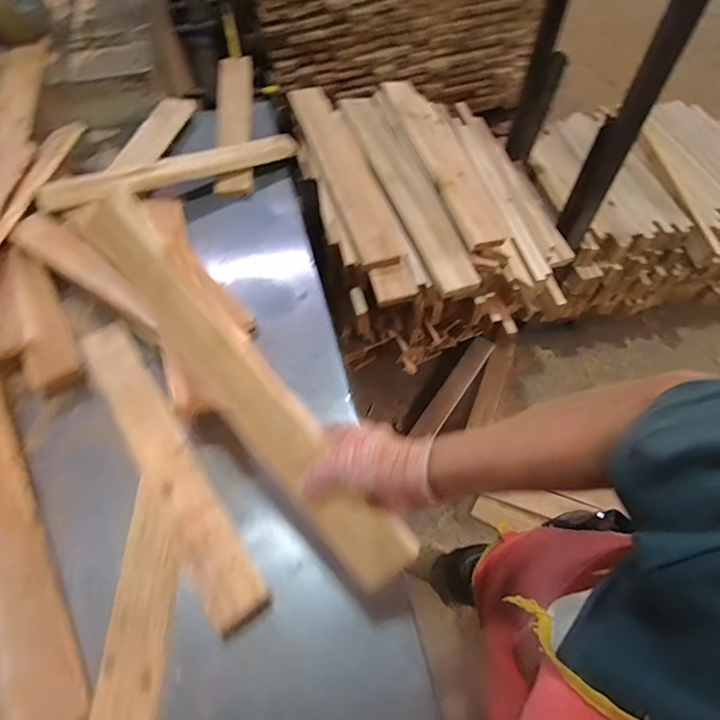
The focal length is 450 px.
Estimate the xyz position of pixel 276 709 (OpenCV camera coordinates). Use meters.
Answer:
(-0.097, 0.408, 0.524)

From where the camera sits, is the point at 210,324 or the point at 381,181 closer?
the point at 210,324

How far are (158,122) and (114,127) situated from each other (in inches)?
4.79

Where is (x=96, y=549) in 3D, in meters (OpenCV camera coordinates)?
(-0.355, 0.254, 0.604)

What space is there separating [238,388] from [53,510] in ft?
1.155

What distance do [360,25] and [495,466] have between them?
185.3 centimetres

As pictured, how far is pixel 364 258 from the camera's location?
0.831 metres

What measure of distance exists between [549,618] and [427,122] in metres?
0.945

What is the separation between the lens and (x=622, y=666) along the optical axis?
21.2 centimetres

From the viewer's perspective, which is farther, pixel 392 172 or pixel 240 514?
pixel 392 172

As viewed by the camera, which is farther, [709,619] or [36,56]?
[36,56]

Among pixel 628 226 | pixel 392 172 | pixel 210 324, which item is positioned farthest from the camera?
pixel 628 226

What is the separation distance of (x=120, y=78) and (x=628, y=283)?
150.5 centimetres

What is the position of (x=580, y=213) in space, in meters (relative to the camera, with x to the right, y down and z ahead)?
(0.569, -0.378, 1.160)

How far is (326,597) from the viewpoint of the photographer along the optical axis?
1.862 ft

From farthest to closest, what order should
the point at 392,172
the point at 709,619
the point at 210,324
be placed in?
the point at 392,172
the point at 210,324
the point at 709,619

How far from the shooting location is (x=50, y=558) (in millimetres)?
566

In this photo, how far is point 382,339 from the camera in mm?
1259

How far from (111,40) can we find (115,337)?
813mm

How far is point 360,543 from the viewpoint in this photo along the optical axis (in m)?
0.448

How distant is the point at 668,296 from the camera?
4.994 ft

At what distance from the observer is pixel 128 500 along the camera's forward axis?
0.667 m

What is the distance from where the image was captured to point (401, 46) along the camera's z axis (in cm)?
178.5
